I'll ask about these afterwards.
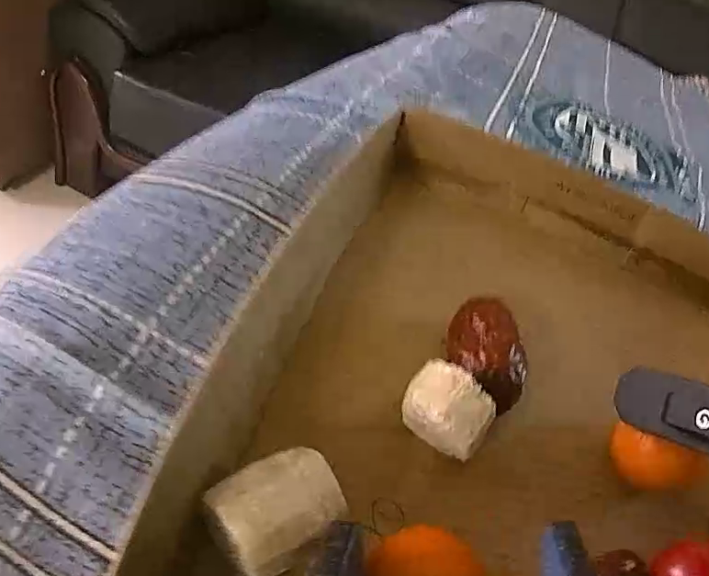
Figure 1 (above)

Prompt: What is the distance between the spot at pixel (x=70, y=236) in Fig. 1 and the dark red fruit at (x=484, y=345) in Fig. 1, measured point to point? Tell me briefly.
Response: Best guess: 160 millimeters.

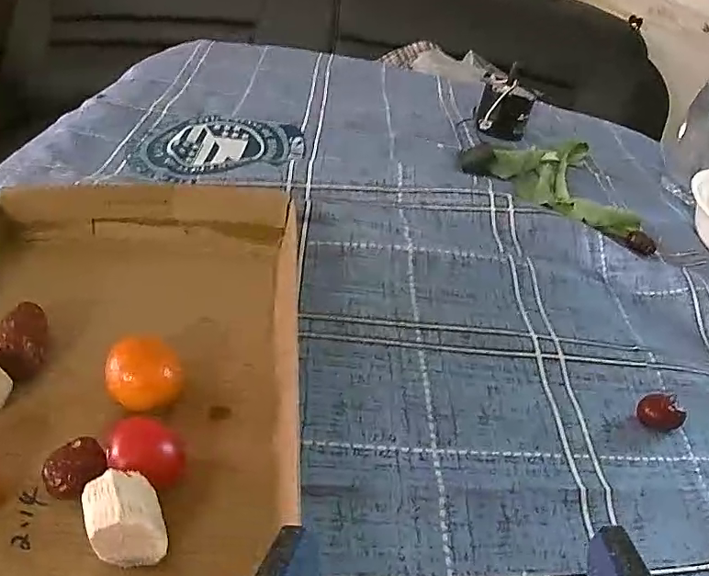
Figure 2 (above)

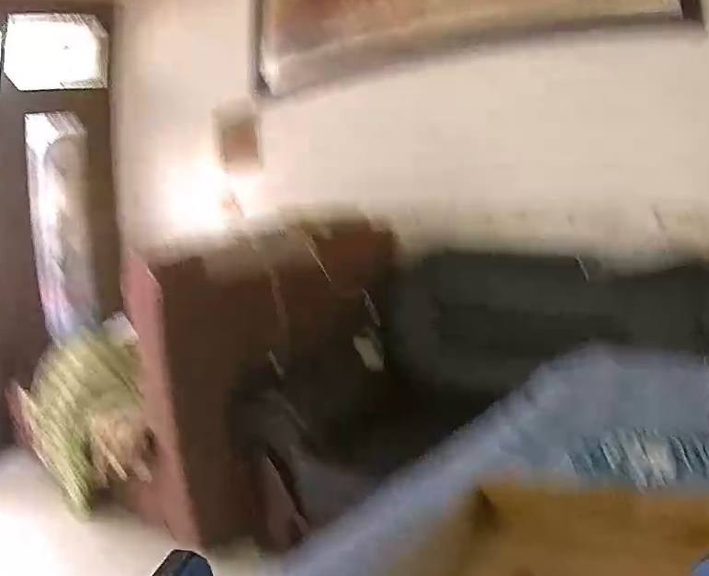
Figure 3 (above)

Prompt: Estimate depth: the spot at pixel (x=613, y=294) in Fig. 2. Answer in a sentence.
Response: The depth is 385 millimeters.

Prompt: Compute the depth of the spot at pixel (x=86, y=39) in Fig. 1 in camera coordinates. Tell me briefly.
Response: Roughly 1105 millimeters.

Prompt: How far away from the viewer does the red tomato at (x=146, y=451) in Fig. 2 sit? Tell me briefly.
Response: Somewhere near 200 millimeters.

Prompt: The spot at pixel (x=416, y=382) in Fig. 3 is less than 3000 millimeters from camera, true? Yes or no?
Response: yes

